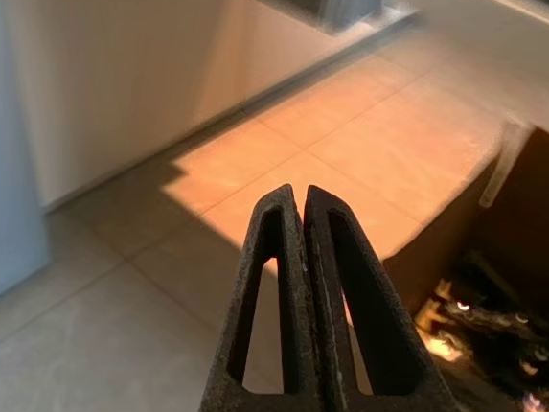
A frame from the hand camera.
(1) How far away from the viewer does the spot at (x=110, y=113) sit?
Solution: 1257 mm
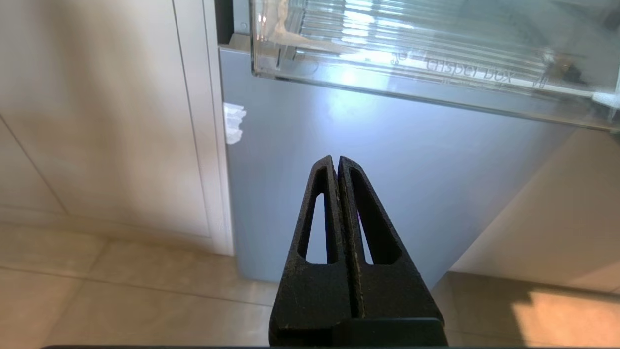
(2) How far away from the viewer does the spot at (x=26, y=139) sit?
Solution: 782 mm
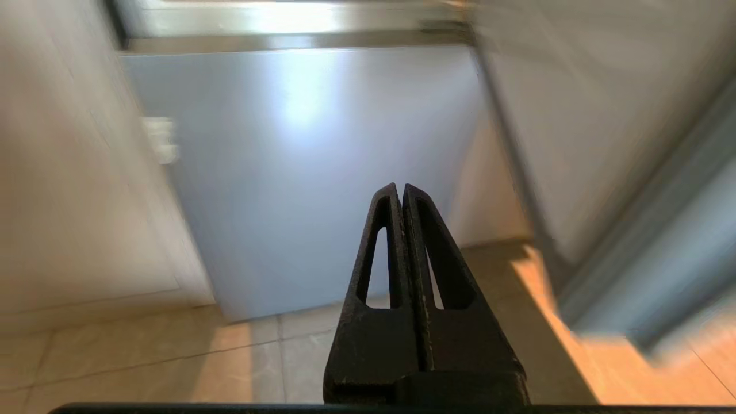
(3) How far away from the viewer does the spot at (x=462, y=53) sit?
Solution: 654 mm
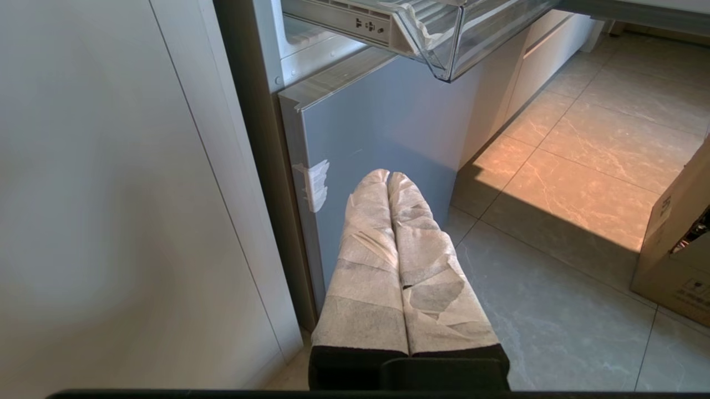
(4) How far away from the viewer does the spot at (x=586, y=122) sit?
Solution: 1816 mm
